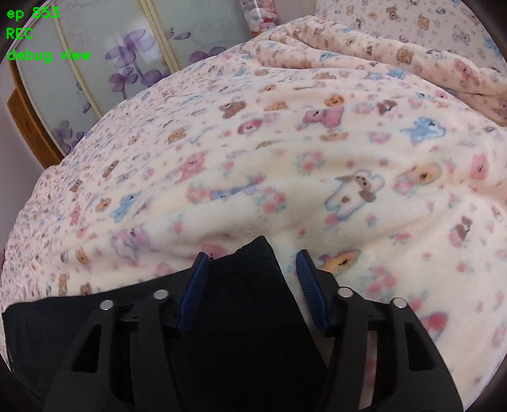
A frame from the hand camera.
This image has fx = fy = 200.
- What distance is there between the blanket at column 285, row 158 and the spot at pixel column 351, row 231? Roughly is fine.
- 3 in
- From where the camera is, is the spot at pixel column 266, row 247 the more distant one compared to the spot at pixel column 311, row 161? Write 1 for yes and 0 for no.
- 0
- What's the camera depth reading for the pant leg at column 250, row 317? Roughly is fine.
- 4 in
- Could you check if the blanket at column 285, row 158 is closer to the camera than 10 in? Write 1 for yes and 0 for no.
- 1
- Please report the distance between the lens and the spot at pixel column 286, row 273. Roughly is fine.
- 4 in
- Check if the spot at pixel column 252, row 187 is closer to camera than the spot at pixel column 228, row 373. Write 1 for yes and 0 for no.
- 0
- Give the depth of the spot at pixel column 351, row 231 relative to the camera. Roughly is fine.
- 4 in
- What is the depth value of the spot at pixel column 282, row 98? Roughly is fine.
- 9 in
